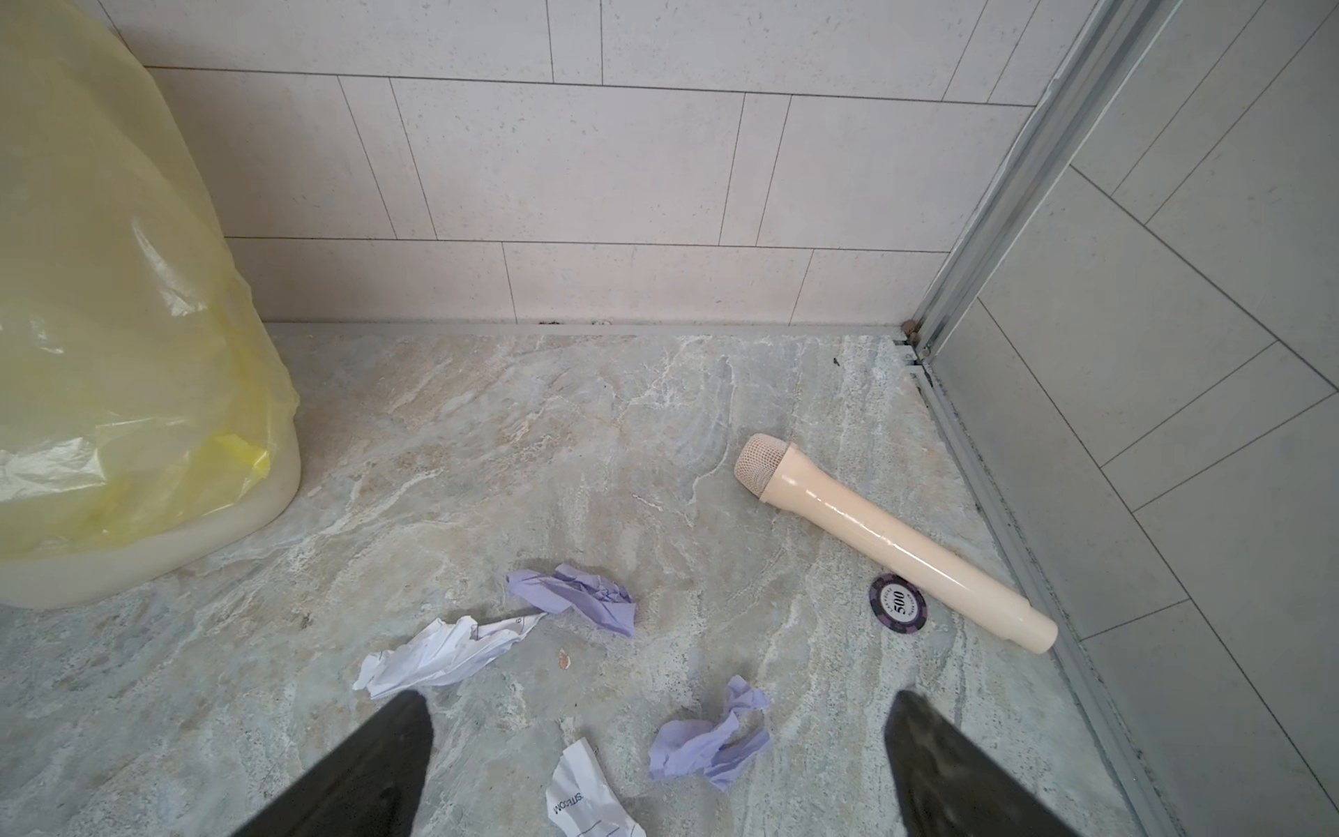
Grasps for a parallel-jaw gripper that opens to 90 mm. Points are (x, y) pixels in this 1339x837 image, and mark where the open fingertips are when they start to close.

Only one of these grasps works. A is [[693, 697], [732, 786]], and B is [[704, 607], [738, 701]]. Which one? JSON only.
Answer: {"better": "A", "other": "finger_hits_object"}

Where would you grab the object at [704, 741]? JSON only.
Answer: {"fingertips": [[658, 784], [775, 694]]}

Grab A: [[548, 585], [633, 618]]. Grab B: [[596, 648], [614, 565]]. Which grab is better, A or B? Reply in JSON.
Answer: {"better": "B", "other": "too_narrow"}

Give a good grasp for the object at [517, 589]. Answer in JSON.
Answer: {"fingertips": [[563, 653], [596, 552]]}

